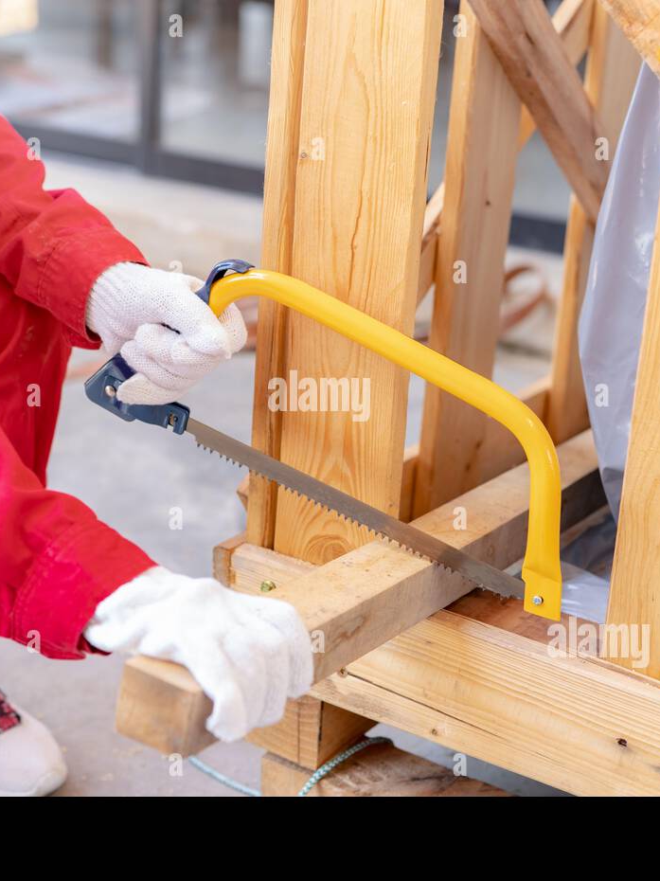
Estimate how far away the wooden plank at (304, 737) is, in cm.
154.4
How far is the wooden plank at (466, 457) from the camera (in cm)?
181.3
